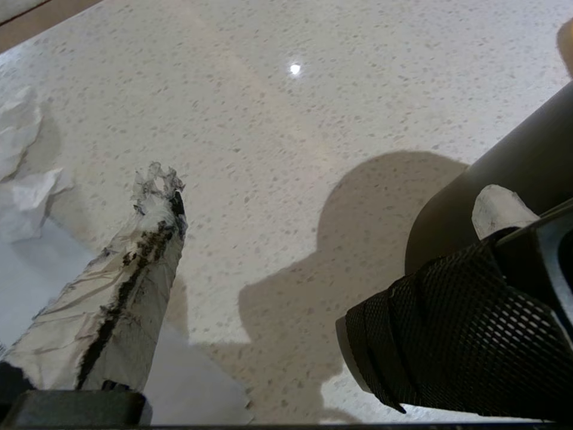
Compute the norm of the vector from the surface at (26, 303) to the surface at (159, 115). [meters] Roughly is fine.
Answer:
approx. 0.15 meters
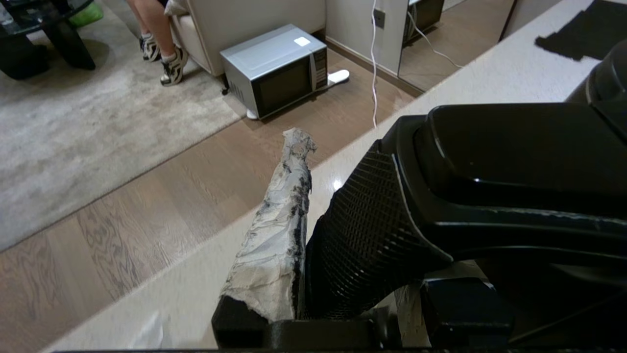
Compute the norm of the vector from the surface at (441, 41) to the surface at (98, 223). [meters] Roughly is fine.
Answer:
approx. 2.34 meters
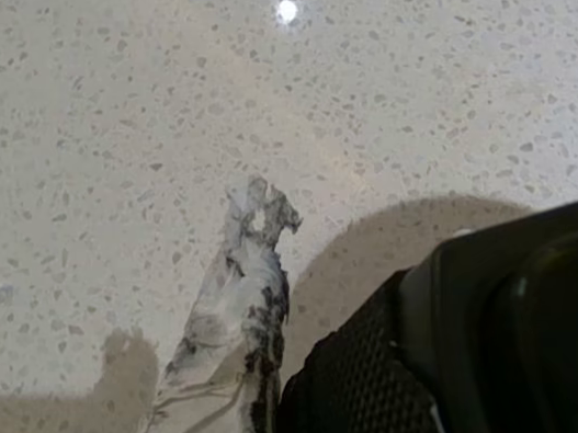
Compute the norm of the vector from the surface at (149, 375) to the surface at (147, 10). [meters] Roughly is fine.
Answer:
approx. 0.14 meters
